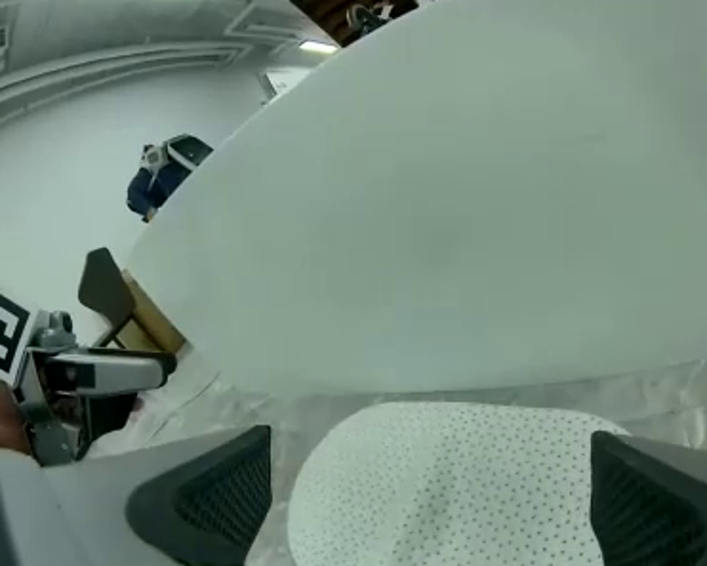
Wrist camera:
distance camera the bath mat at pixel [454, 545]
Measure in m.
0.302
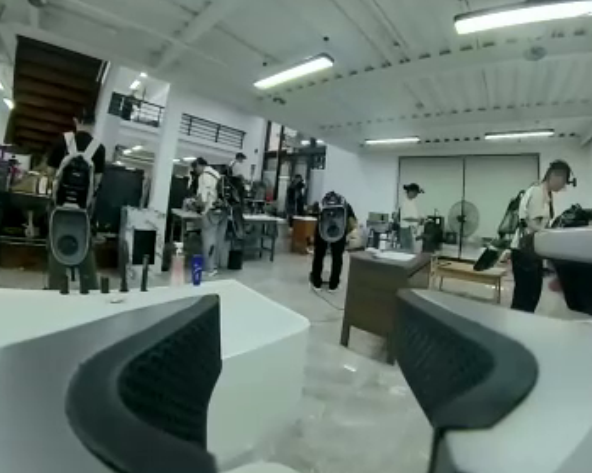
distance camera the brown cabinet at pixel [370, 294]
Measure in m.
1.900
